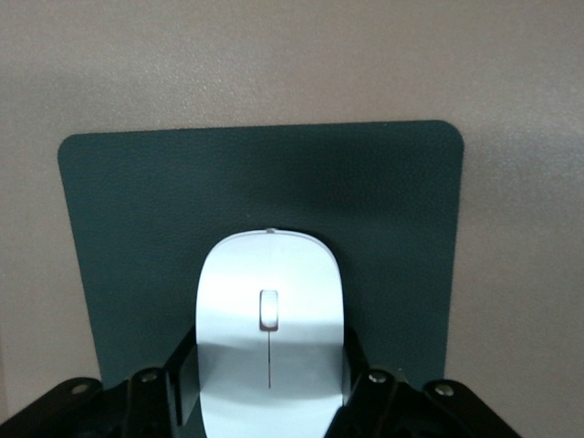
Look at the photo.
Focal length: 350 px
How far does the camera sit from the surface at column 451, row 255? Roughly is fine.
=> Approximately 14 cm.
Identify the one closer to the camera: the surface at column 223, row 219 or the surface at column 397, row 390.
=> The surface at column 397, row 390.
What's the depth of the surface at column 483, row 276 in this frame? Roughly is fine.
=> Approximately 15 cm.
how far the surface at column 483, row 276 from the surface at column 328, row 372
Roughly is fine.
=> Approximately 7 cm.
